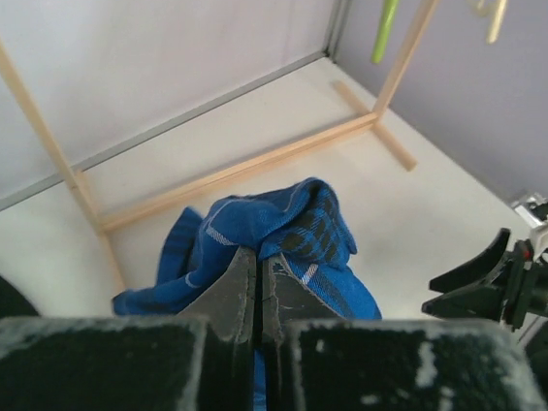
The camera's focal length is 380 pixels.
- Does the spot at x=247, y=67 lie farther from the camera than the spot at x=215, y=2? Yes or no?
- yes
- Distance of the spot at x=143, y=9 from the lens in cm? No need to be exact.
- 59 cm
- Depth reading at the spot at x=264, y=144 in cm? No need to be exact.
- 79 cm
- How distant is the spot at x=201, y=3 from the spot at x=215, y=2 in cm? No need to be exact.
- 3 cm
- Determine whether the spot at x=15, y=30 is positioned at a distance of less than 21 cm from the camera. Yes or no?
- no
- Not the pixel distance, the real one: how far is the spot at x=15, y=30 from the spot at x=264, y=144 in cm? No need to be exact.
- 45 cm
- Which has the larger depth value, the spot at x=201, y=3 or the spot at x=337, y=42?
- the spot at x=337, y=42
